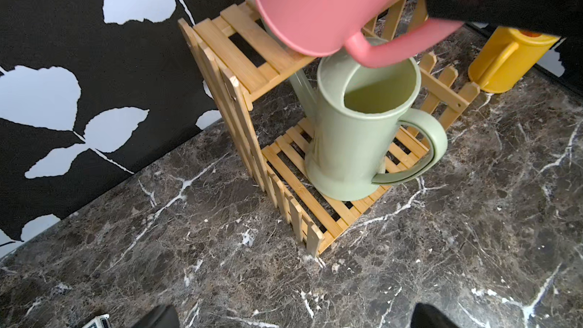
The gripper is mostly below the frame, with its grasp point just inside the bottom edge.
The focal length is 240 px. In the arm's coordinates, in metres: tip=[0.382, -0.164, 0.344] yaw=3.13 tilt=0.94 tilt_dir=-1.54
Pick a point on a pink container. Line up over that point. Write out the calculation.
Pink container: pixel (317, 3)
Where the gripper would land: (305, 309)
Error right in the image ≈ 0.015 m
Error up in the image ≈ 0.151 m
Image right, in the arm's axes = (cos(yaw), sin(yaw)) = (cos(3.13), sin(3.13)) = (-1.000, 0.012)
Image up, in the arm's axes = (-sin(yaw), cos(yaw)) = (-0.012, -1.000)
Move = error right * image right + error up * image up = 0.015 * (-1.000, 0.012) + 0.151 * (-0.012, -1.000) = (-0.017, -0.151) m
Goal = tip + move = (0.382, -0.164) + (-0.017, -0.151) = (0.365, -0.315) m
Length of the move = sqrt((-0.017)^2 + (-0.151)^2) = 0.152 m
Lined up already (within 0.02 m)? 0.152 >= 0.02, so no
